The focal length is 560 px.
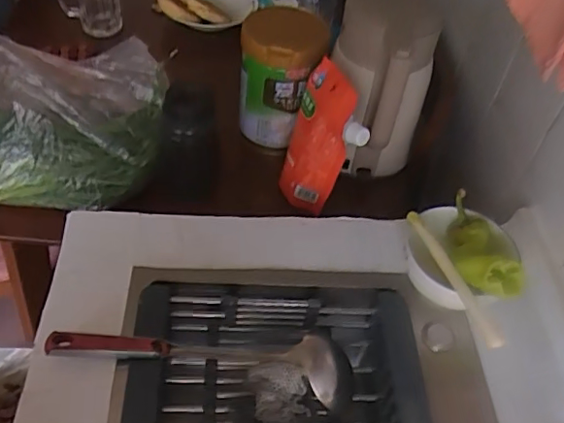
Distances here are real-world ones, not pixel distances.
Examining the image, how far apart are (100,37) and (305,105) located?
546mm

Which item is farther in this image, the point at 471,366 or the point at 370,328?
the point at 370,328

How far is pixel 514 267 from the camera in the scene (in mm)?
634

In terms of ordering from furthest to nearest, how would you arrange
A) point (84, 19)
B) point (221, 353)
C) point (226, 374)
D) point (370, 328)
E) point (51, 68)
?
point (84, 19), point (51, 68), point (370, 328), point (226, 374), point (221, 353)

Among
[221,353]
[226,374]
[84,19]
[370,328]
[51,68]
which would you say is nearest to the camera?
[221,353]

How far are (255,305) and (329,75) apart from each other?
0.326 meters

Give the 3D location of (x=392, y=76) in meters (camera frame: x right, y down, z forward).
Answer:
(0.144, -0.177, 0.749)

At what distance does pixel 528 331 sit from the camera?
28.47 inches

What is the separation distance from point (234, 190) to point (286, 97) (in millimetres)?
245

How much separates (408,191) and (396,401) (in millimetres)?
470

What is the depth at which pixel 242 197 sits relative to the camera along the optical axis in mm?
1046

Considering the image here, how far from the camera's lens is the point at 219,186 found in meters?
1.087

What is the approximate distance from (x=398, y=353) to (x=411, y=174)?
427 mm

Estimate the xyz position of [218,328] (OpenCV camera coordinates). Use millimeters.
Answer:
(-83, 152, 727)

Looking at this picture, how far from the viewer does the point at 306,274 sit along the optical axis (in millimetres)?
723

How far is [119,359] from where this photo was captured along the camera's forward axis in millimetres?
587

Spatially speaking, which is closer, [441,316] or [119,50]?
[441,316]

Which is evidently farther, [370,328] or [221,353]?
[370,328]

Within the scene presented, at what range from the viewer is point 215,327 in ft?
2.383

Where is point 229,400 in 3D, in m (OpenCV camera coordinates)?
(-0.063, 0.224, 0.665)

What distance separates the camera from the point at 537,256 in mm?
757

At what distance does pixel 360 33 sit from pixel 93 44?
1.959 ft

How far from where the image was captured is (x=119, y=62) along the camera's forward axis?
829 millimetres
